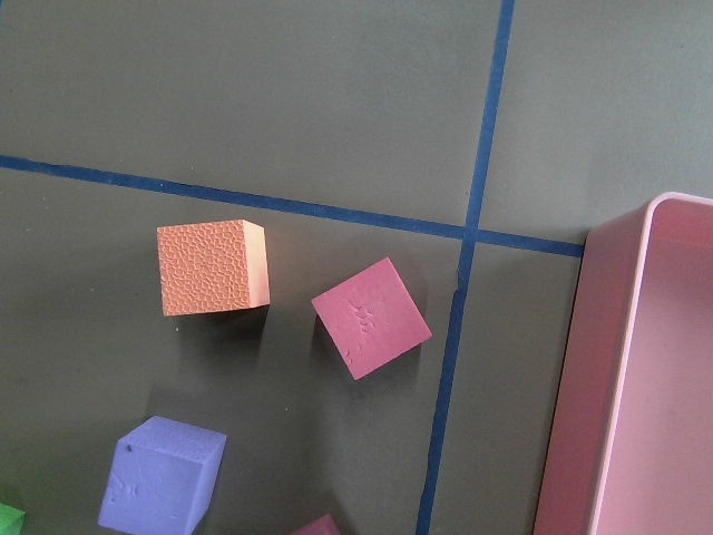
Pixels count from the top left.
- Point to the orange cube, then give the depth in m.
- <212, 268>, 0.34 m
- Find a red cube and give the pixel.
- <369, 317>
